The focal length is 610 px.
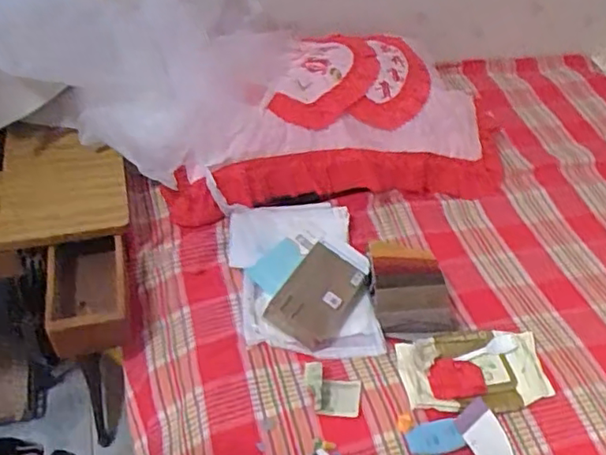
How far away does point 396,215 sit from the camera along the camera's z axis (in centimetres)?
119.9

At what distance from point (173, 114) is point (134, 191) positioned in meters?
0.161

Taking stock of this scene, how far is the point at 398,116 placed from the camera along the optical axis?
118.3 centimetres

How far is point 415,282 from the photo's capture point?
981 millimetres

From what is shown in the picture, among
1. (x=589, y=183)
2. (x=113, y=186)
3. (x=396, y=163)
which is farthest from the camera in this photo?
(x=589, y=183)

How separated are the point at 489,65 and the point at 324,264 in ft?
2.848

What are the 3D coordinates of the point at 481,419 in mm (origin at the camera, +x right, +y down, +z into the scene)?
(253, 271, 869)

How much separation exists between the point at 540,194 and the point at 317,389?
64.9cm

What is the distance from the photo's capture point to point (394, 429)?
873mm

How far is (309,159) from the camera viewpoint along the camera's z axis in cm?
112.6

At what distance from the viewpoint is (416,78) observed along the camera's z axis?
4.033 ft

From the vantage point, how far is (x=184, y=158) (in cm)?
104.6

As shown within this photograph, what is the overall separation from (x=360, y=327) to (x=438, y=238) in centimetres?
26.9

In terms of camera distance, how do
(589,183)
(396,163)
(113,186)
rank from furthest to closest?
(589,183) → (396,163) → (113,186)

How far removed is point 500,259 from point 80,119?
2.645 ft

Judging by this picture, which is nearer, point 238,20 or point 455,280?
point 455,280

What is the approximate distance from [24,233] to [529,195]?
0.943m

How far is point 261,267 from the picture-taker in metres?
1.048

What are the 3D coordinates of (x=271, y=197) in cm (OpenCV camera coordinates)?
(-5.8, -5.6, 114.1)

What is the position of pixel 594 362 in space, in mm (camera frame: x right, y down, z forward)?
(472, 218, 995)

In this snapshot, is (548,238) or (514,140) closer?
(548,238)

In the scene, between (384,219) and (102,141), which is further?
(384,219)

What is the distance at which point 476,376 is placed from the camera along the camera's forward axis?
0.917 meters
